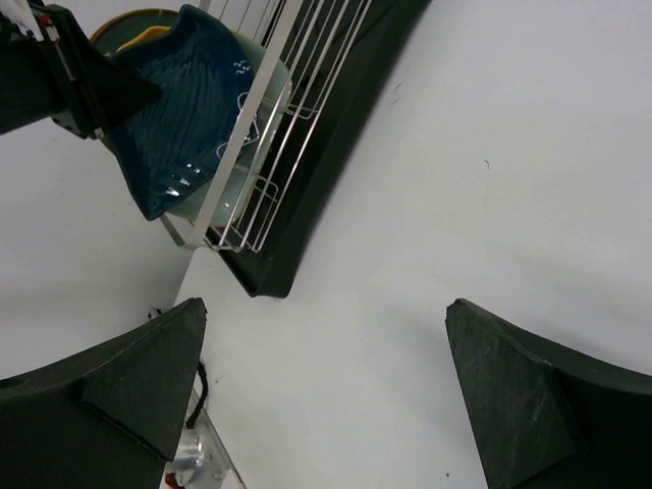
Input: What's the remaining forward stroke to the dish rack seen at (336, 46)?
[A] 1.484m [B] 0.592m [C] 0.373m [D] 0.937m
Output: C
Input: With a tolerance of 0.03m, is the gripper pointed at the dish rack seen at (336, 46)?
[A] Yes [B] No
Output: B
